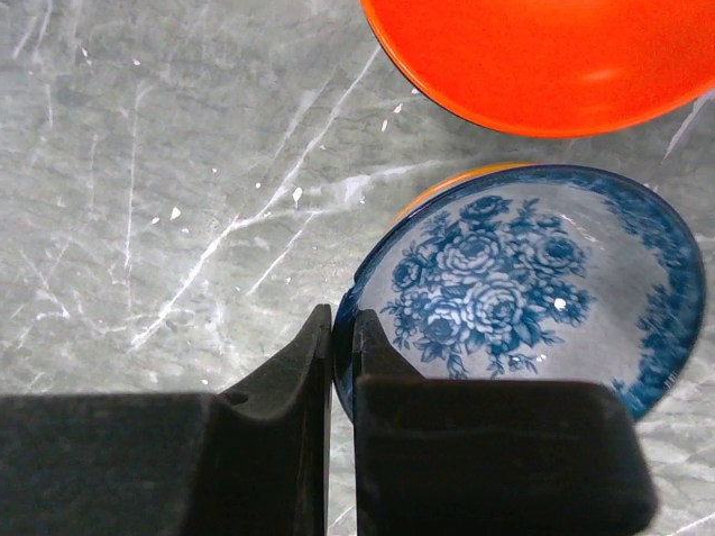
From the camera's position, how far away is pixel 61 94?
0.218 m

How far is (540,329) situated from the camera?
18.3 cm

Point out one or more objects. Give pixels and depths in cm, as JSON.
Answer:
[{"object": "orange bowl", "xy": [537, 54], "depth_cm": 12.2}, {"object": "blue-and-white bowl", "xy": [525, 279], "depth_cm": 17.9}]

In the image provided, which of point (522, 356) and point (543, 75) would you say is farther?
point (522, 356)

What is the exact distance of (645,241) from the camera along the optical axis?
0.157 meters

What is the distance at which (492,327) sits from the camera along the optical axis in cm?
18.4

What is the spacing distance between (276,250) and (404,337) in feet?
0.280

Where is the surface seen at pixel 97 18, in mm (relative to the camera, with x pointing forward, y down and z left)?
(202, -114, 120)

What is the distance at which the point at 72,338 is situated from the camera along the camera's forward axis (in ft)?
0.894

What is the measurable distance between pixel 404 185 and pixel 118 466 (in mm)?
182

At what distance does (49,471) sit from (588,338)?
187 mm

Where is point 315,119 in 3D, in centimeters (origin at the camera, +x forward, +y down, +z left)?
(19.9, -6.7, 1.9)

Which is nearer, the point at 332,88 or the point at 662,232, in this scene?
the point at 662,232

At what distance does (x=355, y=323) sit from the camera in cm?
12.6

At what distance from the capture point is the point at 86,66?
0.691 feet

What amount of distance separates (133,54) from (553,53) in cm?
18.4

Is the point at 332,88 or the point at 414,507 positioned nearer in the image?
the point at 414,507

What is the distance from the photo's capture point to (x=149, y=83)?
20.7 centimetres
